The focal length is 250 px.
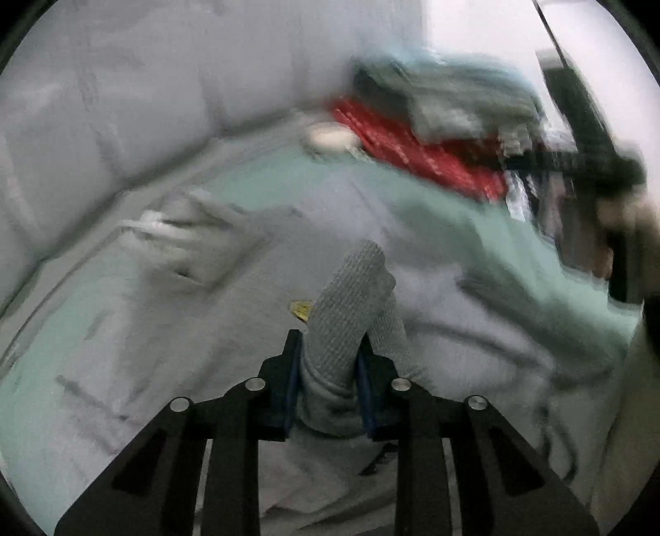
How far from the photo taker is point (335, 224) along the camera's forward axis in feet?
0.945

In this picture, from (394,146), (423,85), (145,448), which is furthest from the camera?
(394,146)

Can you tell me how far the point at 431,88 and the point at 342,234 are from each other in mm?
284

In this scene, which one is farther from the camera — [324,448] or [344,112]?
[344,112]

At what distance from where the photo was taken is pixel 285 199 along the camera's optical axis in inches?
13.89

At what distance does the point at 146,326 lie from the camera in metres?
0.202

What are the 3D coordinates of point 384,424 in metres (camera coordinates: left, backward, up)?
(-0.016, -0.062, -0.045)

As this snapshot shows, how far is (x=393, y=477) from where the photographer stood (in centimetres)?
12.7

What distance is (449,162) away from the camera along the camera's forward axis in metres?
0.350

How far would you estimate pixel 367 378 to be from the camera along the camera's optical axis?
80 mm

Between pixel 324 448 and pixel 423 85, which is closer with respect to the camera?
pixel 324 448

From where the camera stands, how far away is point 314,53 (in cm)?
32.4

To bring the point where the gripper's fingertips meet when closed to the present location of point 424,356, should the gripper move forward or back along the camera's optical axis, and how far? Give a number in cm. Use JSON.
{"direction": "forward", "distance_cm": 5.6}

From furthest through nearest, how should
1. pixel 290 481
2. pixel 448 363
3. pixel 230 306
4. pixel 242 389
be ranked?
pixel 230 306 → pixel 448 363 → pixel 290 481 → pixel 242 389

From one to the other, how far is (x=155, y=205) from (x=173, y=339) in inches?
8.74

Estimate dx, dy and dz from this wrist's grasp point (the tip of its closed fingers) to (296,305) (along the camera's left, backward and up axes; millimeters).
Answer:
(28, -90, 3)

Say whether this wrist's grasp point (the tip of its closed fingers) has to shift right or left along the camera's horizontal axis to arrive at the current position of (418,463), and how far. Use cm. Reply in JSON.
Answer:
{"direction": "right", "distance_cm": 2.2}

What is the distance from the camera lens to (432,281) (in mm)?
232

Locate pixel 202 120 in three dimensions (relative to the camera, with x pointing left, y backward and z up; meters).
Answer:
(0.177, -0.278, 0.210)

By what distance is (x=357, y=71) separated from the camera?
367 millimetres

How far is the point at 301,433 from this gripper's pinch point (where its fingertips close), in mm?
85

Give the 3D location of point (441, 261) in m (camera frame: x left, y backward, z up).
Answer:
(-0.117, -0.245, 0.009)

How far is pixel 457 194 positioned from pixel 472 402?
1.250ft

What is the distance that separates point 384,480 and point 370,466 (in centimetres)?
1.6

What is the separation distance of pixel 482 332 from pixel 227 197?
380 mm

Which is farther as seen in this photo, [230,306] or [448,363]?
[230,306]

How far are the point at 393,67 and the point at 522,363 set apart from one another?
1.472ft
